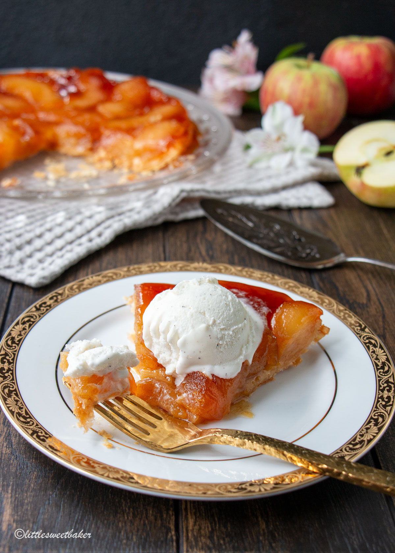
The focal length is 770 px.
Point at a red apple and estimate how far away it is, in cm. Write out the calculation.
Pixel: (307, 93)
Edge pixels: (267, 69), (343, 114)
Size in pixels = √((343 - 267)² + (114 - 69)²) = 88 px
Real size ≈ 7.7 cm
Depth = focal length · real size / size in pixels = 770 · 7.7 / 88 = 67.4 cm
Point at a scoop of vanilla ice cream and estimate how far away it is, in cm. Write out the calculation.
Pixel: (201, 329)
Edge pixels: (143, 322), (261, 337)
Size in pixels = √((261 - 143)² + (337 - 322)²) = 119 px
Real size ≈ 5.8 cm
Depth = focal length · real size / size in pixels = 770 · 5.8 / 119 = 37.5 cm
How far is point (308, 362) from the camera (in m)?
0.396
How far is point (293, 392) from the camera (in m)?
0.377
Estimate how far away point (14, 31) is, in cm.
82.2
